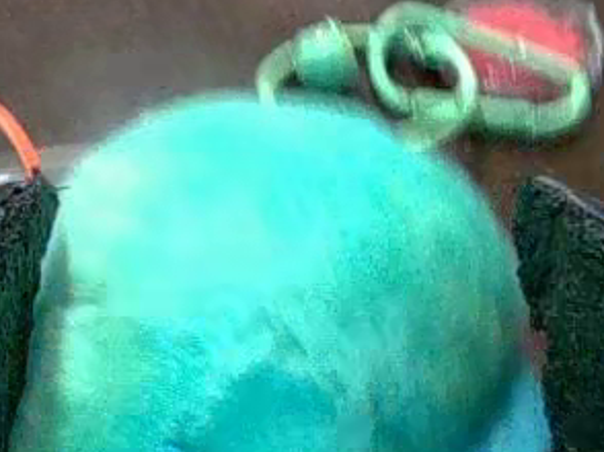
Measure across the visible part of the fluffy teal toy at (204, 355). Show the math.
Actual size ≈ 6.3 cm
Opposite edges: (31, 355), (518, 355)
Size in the image = 518 - 31 = 487 px
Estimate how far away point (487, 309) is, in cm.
10.8
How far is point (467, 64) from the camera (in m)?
0.167
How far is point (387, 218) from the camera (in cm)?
10.6
